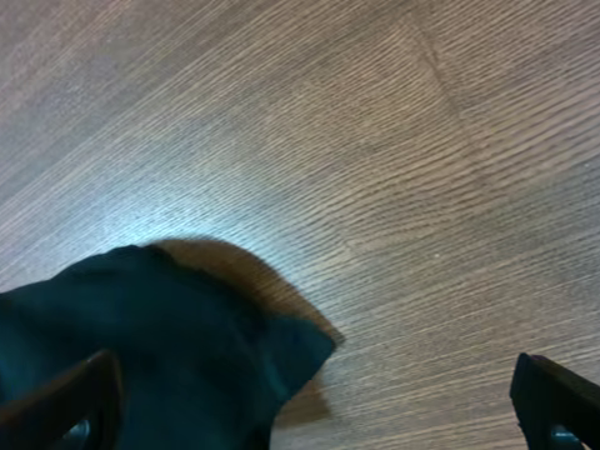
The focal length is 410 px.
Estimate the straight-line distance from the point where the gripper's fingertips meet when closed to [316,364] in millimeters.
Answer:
131

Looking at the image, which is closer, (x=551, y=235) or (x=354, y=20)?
(x=551, y=235)

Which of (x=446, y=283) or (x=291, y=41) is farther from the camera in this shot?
(x=291, y=41)

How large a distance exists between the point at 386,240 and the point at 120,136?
184mm

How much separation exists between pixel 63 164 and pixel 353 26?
8.54 inches

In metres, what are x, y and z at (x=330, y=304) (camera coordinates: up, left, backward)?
(-0.043, -0.017, -0.217)

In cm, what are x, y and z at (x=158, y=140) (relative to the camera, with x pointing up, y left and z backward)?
(5.2, 8.7, -25.7)

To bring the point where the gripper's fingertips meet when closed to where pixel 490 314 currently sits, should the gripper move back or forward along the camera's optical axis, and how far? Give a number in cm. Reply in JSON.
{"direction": "forward", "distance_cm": 9.1}

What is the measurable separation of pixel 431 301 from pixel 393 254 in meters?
0.03

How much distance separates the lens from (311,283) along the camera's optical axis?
22.1 cm

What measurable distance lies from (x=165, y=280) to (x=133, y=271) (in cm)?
1.9

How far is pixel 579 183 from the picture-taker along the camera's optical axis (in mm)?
169

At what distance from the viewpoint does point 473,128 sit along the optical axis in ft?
0.61

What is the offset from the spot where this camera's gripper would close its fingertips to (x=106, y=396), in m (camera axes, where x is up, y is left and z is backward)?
(-0.002, 0.047, 0.006)

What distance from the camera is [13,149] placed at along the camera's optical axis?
0.31m

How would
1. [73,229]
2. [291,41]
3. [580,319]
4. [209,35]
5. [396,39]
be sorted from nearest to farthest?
[580,319]
[396,39]
[291,41]
[209,35]
[73,229]

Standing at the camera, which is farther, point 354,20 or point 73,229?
point 73,229

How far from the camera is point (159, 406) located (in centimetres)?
19.5

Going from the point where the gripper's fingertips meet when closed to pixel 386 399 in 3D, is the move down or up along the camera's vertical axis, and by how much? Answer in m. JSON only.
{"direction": "down", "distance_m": 0.056}

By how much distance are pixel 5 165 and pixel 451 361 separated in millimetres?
335

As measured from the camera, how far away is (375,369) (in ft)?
0.69

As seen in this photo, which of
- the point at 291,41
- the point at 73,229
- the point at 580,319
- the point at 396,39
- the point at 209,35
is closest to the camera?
the point at 580,319

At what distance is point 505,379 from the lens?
0.18 meters

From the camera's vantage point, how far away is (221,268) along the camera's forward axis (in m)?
0.24

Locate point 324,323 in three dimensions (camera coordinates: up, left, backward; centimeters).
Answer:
(-5.3, -1.4, -21.9)

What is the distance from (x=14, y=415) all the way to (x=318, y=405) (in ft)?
0.59

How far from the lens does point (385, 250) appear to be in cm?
20.4
